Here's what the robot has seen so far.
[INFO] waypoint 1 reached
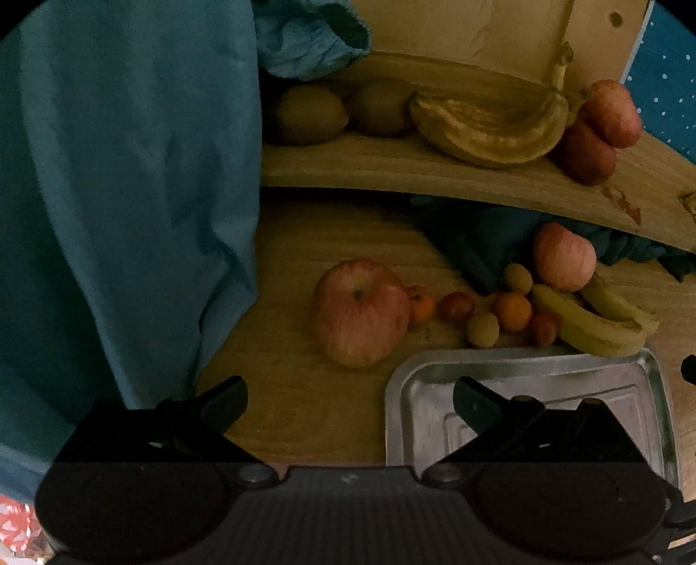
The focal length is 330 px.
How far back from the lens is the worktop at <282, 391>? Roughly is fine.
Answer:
approximately 20 cm
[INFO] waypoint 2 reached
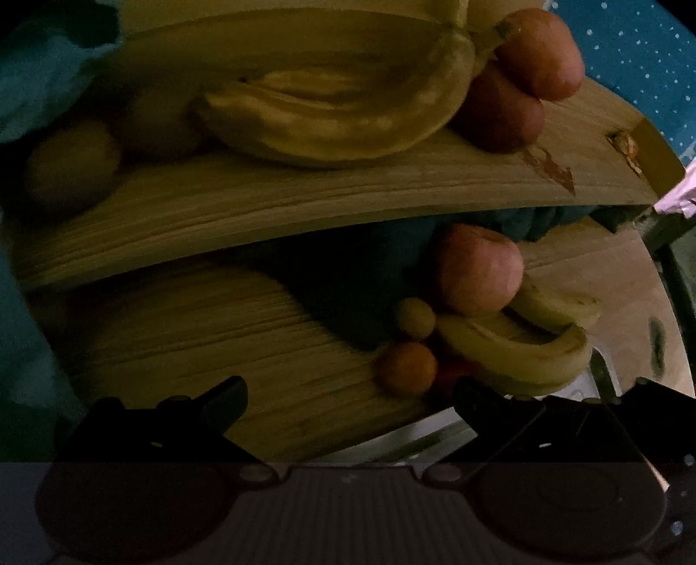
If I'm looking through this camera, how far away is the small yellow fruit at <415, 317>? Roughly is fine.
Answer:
approximately 19 cm
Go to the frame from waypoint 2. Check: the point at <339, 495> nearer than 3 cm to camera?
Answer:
no
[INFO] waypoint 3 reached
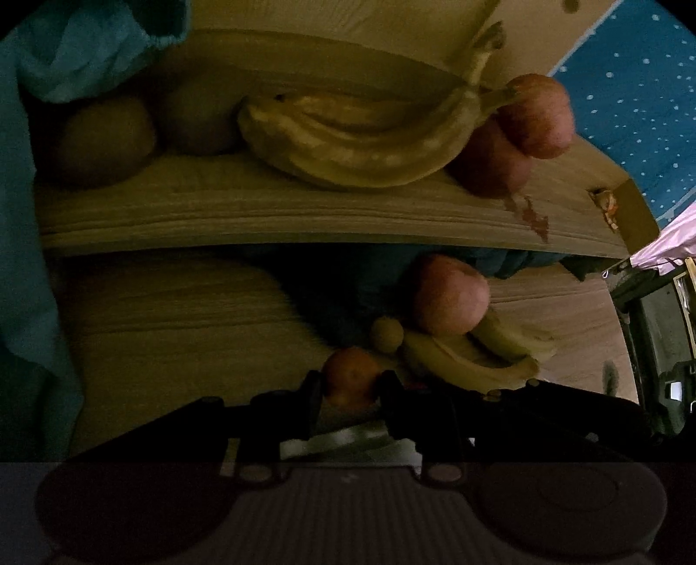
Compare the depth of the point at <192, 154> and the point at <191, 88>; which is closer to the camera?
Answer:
the point at <191, 88>
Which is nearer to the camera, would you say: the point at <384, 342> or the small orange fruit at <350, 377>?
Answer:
the small orange fruit at <350, 377>
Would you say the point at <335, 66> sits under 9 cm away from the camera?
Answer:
no
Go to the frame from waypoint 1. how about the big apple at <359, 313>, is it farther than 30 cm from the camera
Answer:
no
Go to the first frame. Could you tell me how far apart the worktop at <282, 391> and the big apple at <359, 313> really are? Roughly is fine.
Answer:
approximately 8 cm
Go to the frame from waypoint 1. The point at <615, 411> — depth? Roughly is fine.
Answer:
approximately 20 cm
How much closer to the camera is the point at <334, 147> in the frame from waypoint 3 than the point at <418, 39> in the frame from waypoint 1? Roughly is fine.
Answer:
6 cm
